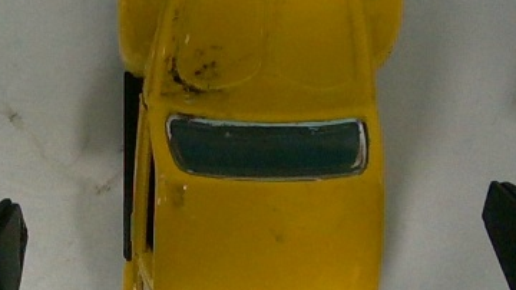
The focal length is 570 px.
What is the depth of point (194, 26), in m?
0.082
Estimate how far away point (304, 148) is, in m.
0.082
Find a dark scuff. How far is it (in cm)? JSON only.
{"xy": [192, 71], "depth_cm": 8.2}
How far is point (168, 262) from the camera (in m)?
0.080
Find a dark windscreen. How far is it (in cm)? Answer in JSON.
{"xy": [264, 148], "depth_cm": 8.1}
